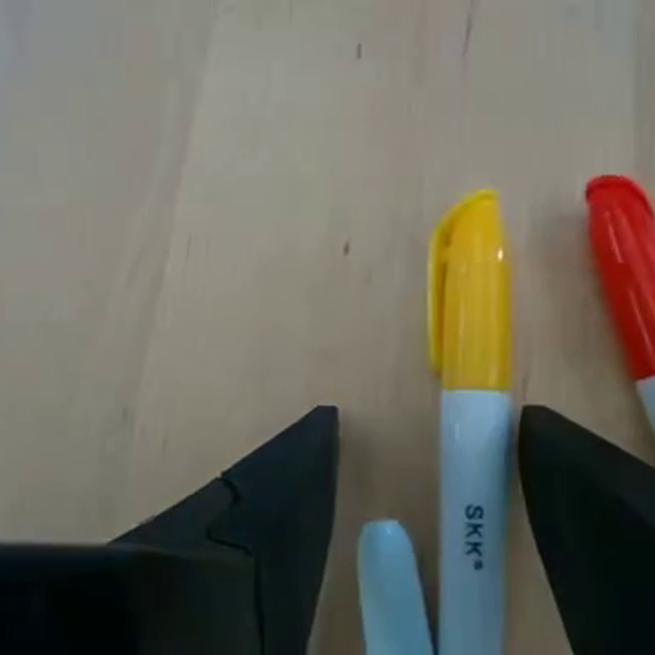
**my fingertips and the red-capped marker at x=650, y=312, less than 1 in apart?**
no

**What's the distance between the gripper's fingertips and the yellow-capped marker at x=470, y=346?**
20 mm

